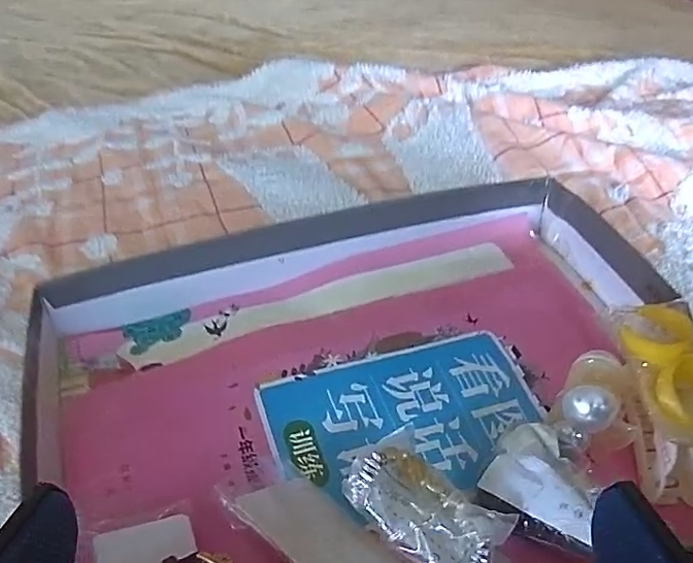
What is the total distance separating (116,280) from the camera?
0.311m

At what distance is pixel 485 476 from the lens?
9.36 inches

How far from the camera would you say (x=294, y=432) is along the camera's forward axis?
26.8 cm

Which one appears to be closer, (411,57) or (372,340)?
(372,340)

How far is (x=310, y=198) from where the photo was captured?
16.61 inches

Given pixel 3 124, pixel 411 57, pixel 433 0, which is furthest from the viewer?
pixel 433 0

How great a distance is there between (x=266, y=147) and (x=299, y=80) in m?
0.098

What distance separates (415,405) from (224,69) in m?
0.473

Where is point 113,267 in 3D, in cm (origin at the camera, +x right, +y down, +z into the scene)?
(-11.8, -0.8, 30.8)

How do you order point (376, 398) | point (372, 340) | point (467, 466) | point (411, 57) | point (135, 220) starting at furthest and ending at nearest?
point (411, 57)
point (135, 220)
point (372, 340)
point (376, 398)
point (467, 466)

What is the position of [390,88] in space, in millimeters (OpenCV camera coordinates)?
(36, -160, 508)

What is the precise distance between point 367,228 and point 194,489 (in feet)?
0.560

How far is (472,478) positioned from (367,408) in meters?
0.056

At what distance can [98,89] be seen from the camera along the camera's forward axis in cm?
60.5

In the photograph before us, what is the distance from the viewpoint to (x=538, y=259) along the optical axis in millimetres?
365

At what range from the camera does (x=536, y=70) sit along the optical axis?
0.587 metres

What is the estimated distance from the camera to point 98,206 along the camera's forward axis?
0.419m

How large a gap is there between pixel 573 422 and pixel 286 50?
0.558 metres

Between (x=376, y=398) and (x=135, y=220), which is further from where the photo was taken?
(x=135, y=220)

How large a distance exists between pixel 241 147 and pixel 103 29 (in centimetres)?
47.4

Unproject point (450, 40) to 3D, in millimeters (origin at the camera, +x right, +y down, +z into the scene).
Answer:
(120, -279, 692)

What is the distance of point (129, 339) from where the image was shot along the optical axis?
0.317 m

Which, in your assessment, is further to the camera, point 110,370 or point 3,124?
point 3,124
